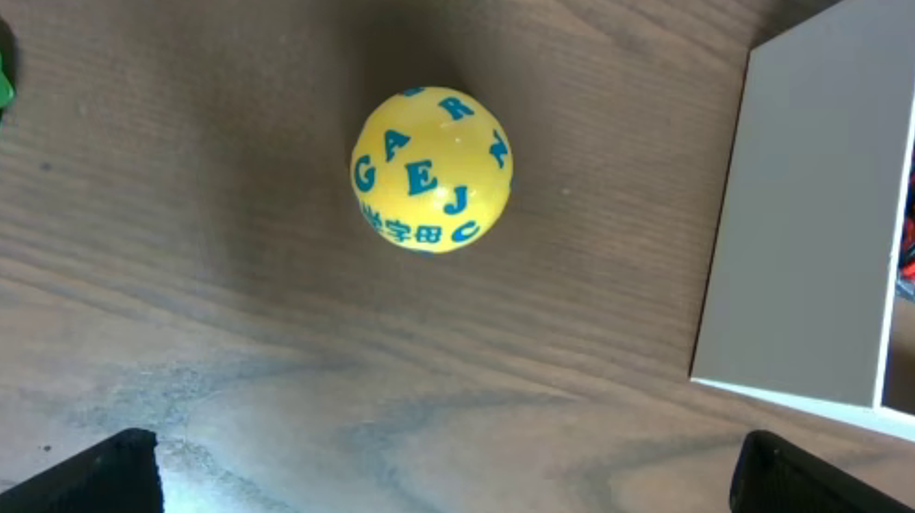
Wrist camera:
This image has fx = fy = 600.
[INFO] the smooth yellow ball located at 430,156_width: 2.3 in
